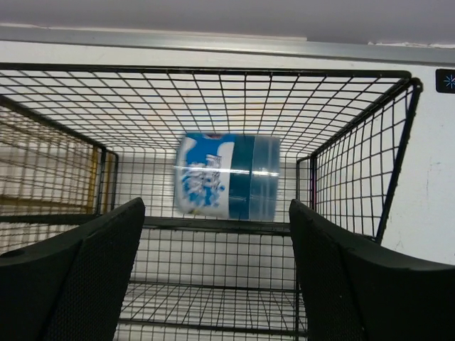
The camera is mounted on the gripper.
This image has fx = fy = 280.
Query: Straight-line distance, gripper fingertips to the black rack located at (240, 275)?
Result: around 22.5 centimetres
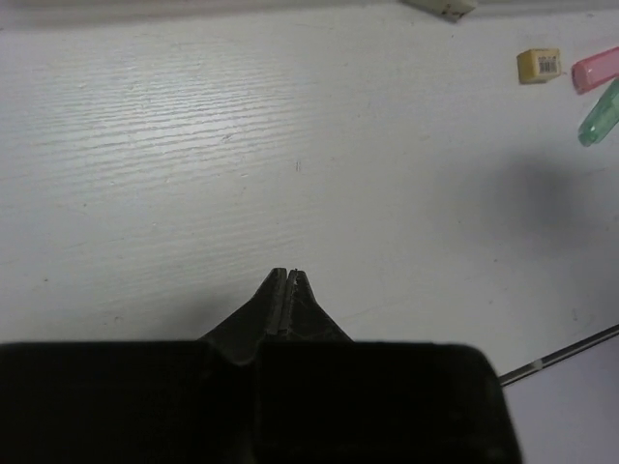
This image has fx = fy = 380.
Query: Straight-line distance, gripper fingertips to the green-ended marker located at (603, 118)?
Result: around 35.4 centimetres
